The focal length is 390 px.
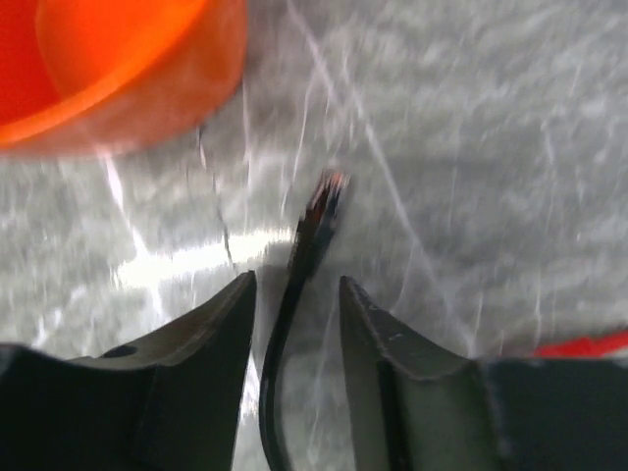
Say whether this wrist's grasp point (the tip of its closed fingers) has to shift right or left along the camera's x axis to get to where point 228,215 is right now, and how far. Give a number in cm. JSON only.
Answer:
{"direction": "left", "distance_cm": 2.9}

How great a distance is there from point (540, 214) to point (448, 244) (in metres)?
0.038

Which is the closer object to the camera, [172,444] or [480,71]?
[172,444]

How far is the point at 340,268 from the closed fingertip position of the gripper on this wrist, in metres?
0.021

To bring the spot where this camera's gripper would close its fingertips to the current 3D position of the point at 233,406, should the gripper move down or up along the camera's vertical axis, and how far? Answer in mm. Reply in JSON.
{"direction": "down", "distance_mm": 30}

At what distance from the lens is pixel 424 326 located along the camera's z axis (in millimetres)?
157

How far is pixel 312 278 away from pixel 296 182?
40 millimetres

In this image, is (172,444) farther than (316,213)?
No

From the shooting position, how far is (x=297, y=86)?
0.517 ft

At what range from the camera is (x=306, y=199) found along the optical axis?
6.25 inches

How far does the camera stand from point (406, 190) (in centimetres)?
15.6

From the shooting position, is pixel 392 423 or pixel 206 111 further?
pixel 206 111

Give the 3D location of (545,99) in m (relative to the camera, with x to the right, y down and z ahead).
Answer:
(0.093, -0.056, 0.153)

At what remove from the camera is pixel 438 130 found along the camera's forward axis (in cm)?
15.5

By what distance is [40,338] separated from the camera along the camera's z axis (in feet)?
0.546

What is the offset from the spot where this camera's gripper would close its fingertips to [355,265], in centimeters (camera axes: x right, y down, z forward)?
(2.4, -0.6, 0.9)

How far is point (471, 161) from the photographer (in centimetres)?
15.5

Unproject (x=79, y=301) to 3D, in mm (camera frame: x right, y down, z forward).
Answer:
(-101, 28, 165)

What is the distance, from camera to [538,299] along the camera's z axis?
155mm

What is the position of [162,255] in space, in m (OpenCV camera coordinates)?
(-0.064, 0.007, 0.163)

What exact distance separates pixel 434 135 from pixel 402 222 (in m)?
0.037

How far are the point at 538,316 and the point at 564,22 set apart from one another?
0.118 meters

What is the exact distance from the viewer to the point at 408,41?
0.508 ft

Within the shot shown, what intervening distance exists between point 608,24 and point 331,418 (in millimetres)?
194

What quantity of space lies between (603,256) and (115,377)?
0.582 ft
